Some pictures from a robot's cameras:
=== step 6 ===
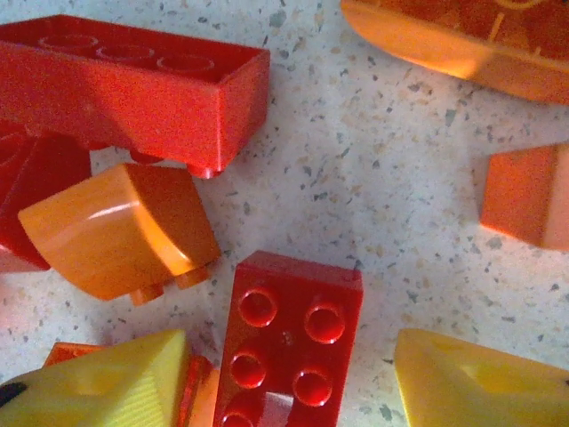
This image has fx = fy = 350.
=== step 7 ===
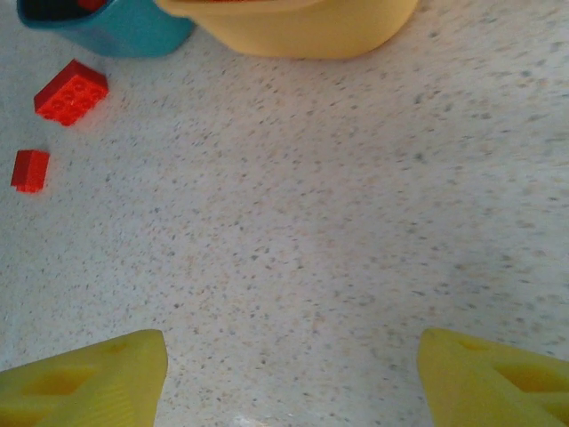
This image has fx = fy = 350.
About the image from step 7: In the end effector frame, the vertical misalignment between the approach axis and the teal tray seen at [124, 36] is 7.9 cm up.
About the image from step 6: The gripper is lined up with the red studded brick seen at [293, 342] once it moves 0.1 cm to the right and 0.9 cm up.
